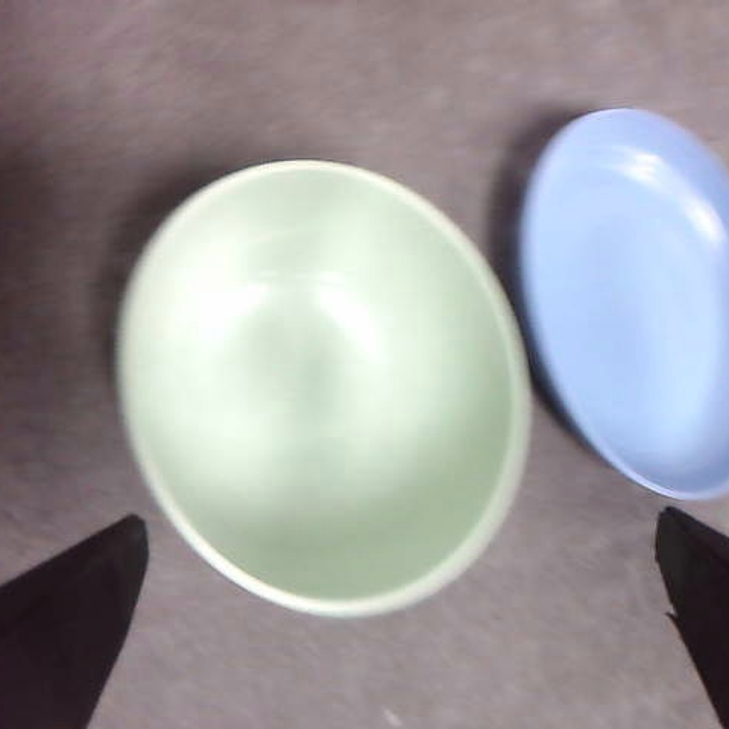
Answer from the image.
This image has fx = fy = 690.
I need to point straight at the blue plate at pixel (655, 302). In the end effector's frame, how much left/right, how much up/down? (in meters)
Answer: right 0.135 meters, then down 0.029 meters
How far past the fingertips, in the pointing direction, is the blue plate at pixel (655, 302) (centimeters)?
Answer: 25.9 centimeters
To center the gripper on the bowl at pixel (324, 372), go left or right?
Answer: left
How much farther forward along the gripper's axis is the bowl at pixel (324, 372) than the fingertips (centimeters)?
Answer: 14.0 centimeters
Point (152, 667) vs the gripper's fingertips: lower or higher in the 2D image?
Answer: lower
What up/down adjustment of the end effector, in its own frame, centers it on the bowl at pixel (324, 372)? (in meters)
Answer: down 0.024 meters
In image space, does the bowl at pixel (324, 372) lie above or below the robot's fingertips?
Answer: above
